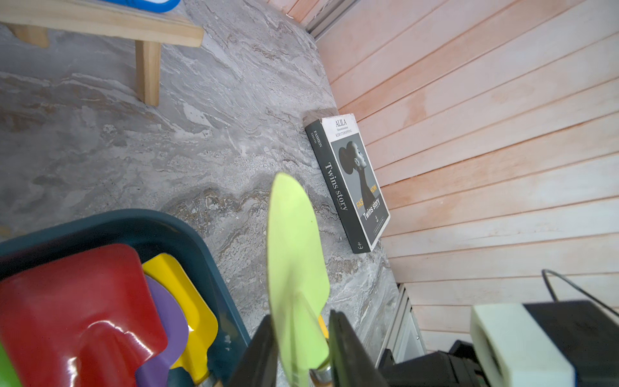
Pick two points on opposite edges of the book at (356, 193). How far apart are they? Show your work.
Physical span ≈ 26.7 cm
Edges: (327, 117), (376, 243)
Apparent span = √((376 − 327)² + (243 − 117)²) = 135 px
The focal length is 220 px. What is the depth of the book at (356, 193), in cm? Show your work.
Depth = focal length × physical span / apparent span = 220 × 26.7 / 135 = 43.5 cm
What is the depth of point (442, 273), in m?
0.597
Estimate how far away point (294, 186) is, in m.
0.114
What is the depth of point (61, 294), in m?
0.130
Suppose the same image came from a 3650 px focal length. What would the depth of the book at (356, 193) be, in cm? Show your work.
Depth = focal length × physical span / apparent span = 3650 × 26.7 / 135 = 721.9 cm
